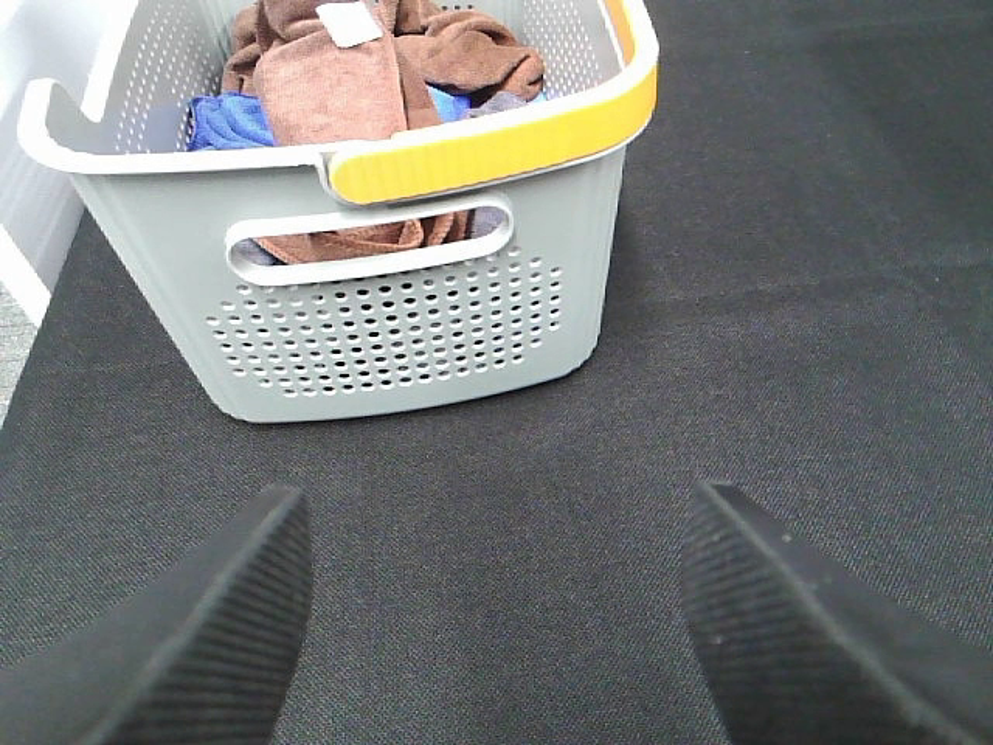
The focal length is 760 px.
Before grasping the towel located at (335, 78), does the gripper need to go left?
yes

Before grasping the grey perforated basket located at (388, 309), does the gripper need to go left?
yes

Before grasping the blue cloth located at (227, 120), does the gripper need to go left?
yes

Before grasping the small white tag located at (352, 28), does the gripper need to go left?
yes

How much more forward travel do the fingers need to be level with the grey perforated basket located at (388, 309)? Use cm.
24

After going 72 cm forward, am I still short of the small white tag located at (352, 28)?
no

